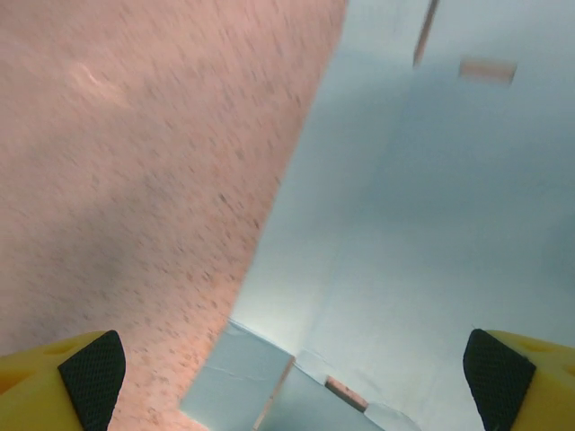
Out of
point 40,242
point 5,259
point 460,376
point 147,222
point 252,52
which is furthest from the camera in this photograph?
point 5,259

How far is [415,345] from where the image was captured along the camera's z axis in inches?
5.58

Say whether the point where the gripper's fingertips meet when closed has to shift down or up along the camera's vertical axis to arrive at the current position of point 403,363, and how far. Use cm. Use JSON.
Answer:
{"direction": "down", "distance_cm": 2.4}

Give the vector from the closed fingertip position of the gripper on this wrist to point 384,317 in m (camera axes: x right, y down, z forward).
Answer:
(0.039, 0.007, 0.057)

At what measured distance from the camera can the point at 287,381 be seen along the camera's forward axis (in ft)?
0.56

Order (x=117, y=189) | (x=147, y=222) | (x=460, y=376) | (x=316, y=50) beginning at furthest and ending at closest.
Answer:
(x=117, y=189), (x=147, y=222), (x=316, y=50), (x=460, y=376)

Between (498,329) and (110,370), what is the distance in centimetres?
12.8

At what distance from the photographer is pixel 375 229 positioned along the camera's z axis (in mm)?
156

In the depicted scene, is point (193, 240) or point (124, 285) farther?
point (124, 285)

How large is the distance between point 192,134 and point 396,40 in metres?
0.13

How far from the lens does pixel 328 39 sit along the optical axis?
0.18 m

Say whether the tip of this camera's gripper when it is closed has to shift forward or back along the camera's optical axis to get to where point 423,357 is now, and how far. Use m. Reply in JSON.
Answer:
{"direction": "forward", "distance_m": 0.047}

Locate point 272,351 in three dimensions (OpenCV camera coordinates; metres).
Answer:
(-0.008, 0.066, 0.175)

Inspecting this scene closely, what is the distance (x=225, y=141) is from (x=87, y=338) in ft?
0.48

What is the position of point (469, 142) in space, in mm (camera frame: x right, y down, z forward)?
(72, -31, 140)

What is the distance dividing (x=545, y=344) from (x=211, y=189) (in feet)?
0.57

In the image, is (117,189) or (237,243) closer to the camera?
(237,243)

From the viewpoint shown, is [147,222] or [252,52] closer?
[252,52]

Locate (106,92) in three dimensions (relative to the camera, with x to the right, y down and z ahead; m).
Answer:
(-0.149, -0.104, 0.284)

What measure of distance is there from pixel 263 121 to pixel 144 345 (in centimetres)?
16.0

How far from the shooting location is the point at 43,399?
65 millimetres

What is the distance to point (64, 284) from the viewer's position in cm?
28.5

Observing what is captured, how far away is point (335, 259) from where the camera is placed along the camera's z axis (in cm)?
16.4

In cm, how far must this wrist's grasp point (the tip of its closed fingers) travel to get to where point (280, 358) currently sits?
8.7

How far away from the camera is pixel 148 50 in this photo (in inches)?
10.24

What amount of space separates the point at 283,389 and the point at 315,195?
0.315 feet

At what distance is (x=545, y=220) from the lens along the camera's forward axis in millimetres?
124
